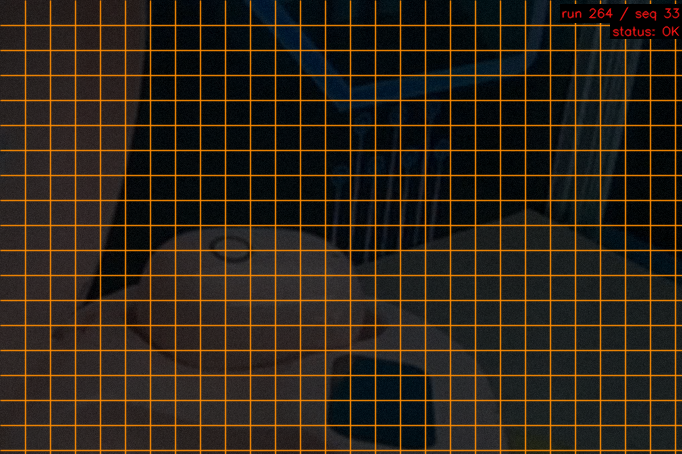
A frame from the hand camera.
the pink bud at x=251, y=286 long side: 0.020 m
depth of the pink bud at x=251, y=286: 0.087 m
